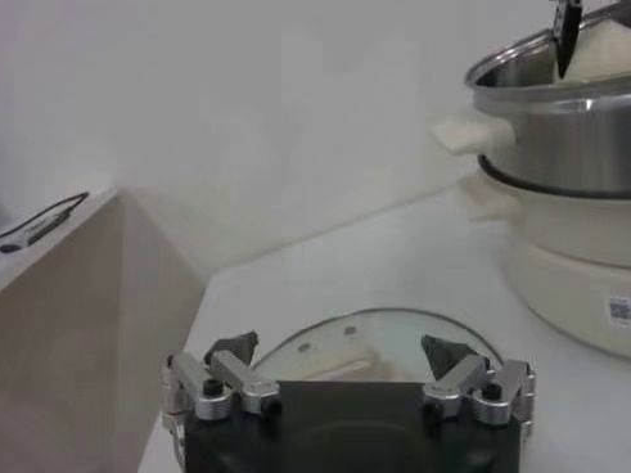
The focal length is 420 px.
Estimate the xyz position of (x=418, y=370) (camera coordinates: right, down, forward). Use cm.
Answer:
(9.4, 12.3, 38.3)

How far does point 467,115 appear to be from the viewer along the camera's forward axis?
33.4 centimetres

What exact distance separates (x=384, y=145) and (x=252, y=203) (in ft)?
0.77

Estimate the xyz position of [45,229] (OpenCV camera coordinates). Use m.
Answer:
(-0.323, -0.008, 0.510)

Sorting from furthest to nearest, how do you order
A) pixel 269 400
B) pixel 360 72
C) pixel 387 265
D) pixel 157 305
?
pixel 157 305
pixel 360 72
pixel 387 265
pixel 269 400

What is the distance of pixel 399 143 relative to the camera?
0.67 metres

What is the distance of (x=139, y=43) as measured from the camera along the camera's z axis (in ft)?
1.99

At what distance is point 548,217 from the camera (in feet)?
0.98

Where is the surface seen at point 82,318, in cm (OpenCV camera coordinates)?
(-43.5, 15.3, 79.5)

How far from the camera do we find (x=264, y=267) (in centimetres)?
69.1

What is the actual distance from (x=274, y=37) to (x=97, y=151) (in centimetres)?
33.0

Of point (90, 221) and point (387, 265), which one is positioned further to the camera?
point (90, 221)

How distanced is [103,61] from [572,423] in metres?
0.70

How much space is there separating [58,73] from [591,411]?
0.76 m

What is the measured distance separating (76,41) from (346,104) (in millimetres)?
396

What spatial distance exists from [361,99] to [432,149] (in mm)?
138

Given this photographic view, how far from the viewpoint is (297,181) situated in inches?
27.26

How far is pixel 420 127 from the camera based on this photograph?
2.146 ft

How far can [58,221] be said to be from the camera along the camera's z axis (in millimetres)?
537

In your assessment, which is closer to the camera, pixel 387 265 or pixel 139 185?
pixel 387 265

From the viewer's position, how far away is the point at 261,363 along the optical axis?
17.84 inches

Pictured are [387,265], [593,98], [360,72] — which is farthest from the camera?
[360,72]

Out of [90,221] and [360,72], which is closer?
[360,72]
